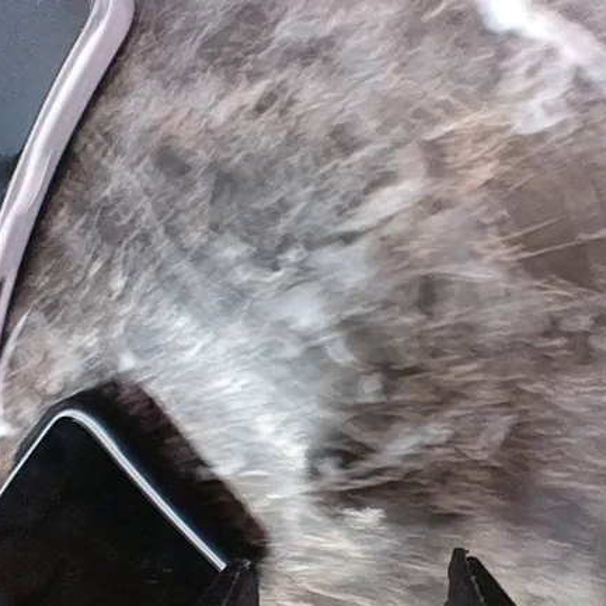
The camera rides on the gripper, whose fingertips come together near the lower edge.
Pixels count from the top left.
Q1. How far laterally do the gripper fingers have to travel to be aligned with the phone at column 10, row 70?
A1. left by 0.098 meters

Q2. How much more must the gripper move forward for its fingers to be level with the phone at column 10, row 70?
A2. 0.059 meters

Q3. on the wrist cam picture how far up or down is the phone at column 10, row 70 from where the fingers aim
A3. up by 0.113 meters

